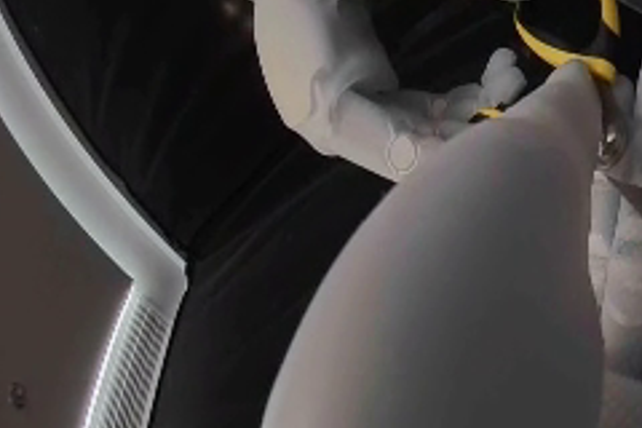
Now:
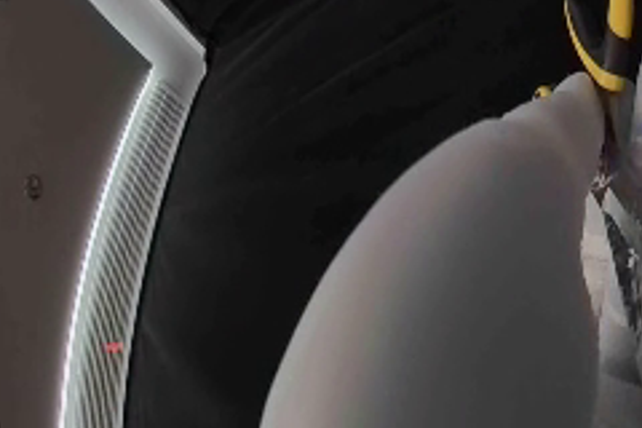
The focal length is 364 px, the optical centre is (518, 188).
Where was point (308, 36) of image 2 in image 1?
[285, 248]
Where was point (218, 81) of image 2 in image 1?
[200, 296]
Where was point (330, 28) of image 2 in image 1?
[306, 239]
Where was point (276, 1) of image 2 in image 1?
[252, 213]
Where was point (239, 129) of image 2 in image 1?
[223, 347]
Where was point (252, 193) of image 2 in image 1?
[241, 415]
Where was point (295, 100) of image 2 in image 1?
[277, 316]
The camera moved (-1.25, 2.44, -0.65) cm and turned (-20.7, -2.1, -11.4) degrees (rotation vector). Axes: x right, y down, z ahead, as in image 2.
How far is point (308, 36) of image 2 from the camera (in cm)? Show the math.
In image 1: (285, 248)
Lens distortion: too large to triangulate
Estimated depth ≈ 87.7 cm
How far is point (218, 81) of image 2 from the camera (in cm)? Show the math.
In image 1: (200, 296)
Lens distortion: too large to triangulate
Estimated depth ≈ 103.8 cm
